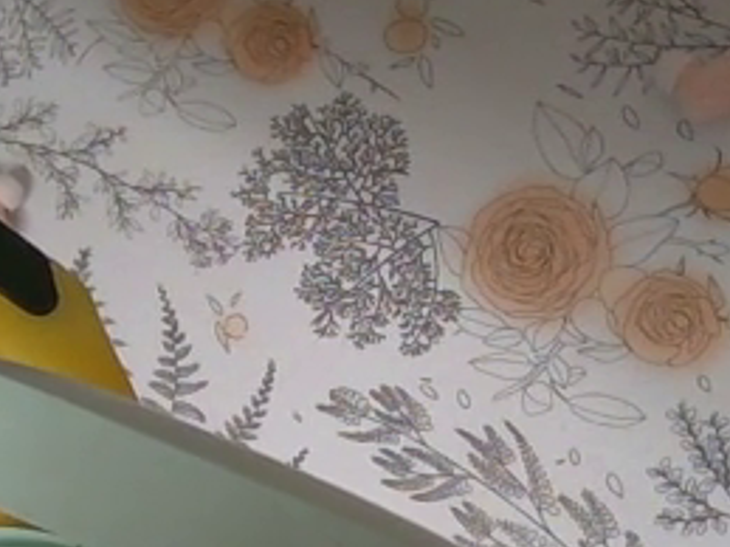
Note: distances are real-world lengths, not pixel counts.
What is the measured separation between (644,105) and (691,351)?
0.072 meters

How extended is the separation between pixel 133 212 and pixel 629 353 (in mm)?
157

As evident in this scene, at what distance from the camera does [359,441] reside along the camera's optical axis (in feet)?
1.050

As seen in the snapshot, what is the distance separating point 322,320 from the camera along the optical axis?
32.9 cm

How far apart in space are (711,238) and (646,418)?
0.054 metres

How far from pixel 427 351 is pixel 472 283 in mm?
24

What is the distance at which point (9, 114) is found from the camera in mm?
362

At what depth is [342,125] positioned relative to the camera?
340 millimetres

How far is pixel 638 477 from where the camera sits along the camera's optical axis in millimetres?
304

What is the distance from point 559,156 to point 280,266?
88mm

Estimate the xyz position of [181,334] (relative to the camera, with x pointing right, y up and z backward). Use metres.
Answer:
(-0.057, -0.019, -0.336)

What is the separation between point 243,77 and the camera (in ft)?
1.145

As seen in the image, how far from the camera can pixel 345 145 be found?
1.111ft

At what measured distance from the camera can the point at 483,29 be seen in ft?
1.109

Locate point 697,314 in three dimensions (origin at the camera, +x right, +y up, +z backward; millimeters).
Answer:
(92, -12, -310)

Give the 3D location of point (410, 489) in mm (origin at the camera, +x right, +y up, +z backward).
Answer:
(13, -62, -315)

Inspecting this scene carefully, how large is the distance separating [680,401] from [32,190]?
0.210m

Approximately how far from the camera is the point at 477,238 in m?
0.326
